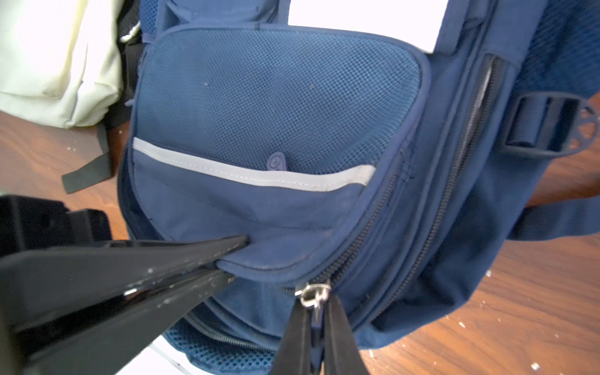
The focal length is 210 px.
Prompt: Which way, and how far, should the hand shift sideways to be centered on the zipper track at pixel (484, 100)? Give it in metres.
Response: 0.100 metres right

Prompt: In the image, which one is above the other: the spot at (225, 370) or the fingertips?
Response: the fingertips

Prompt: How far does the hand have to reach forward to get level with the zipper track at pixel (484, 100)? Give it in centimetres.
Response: 6.2 centimetres

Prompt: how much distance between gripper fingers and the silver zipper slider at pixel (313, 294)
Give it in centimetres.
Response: 0.8 centimetres

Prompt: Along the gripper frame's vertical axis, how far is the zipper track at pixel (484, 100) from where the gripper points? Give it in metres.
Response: 0.075 metres up

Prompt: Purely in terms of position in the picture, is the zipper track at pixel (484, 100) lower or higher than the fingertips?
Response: higher

